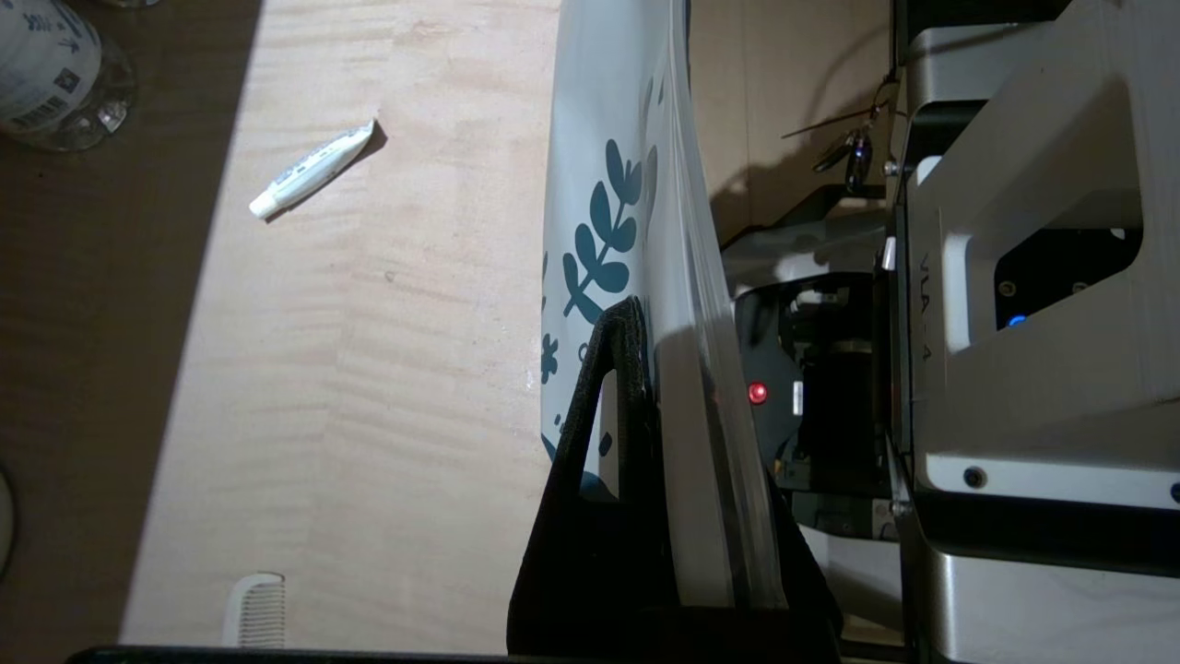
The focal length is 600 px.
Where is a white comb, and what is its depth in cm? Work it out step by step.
Location: (255, 609)
Edge pixels: (226, 608), (285, 611)
Size in pixels = √((285 − 226)² + (611 − 608)²) = 59 px
Physical size ≈ 2.6 cm
Distance = focal length × physical size / size in pixels = 600 × 2.6 / 59 = 26.4 cm
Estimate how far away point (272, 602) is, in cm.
25.2
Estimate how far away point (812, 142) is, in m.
1.077
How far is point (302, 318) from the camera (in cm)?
27.8
